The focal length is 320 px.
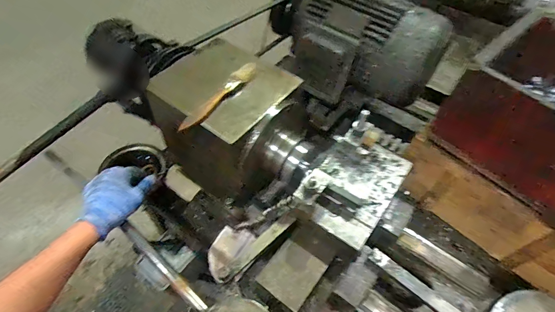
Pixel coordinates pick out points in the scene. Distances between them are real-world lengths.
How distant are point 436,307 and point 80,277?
1.350 m

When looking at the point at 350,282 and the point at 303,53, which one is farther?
the point at 303,53

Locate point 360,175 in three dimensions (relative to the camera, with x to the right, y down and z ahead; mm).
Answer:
(128, 29, 494)

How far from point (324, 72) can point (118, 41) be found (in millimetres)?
386

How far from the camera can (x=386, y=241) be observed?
1.678 feet

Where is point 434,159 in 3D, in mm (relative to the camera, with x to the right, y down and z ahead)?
(294, 6, 598)

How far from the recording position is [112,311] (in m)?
1.240

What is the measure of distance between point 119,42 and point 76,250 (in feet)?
1.207

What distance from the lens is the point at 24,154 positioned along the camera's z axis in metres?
0.497

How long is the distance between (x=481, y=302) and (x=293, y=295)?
0.921 feet

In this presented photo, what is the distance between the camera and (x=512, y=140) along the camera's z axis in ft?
1.617

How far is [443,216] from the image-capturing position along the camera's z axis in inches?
25.43

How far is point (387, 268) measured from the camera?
1.471 feet

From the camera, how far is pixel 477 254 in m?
0.617

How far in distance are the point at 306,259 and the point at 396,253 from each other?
6.63 inches

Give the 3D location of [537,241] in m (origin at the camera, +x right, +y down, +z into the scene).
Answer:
(0.420, 0.139, 0.518)

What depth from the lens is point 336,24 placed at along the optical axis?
25.03 inches

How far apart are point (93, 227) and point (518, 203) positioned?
64.8 centimetres

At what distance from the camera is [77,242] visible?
0.413 m

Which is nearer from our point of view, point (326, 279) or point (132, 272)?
point (326, 279)

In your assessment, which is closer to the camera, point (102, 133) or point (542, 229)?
point (542, 229)

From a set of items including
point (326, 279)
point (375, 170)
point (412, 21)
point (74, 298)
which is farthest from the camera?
point (74, 298)

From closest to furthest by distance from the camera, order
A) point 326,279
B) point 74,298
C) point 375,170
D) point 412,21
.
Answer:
point 326,279 < point 375,170 < point 412,21 < point 74,298
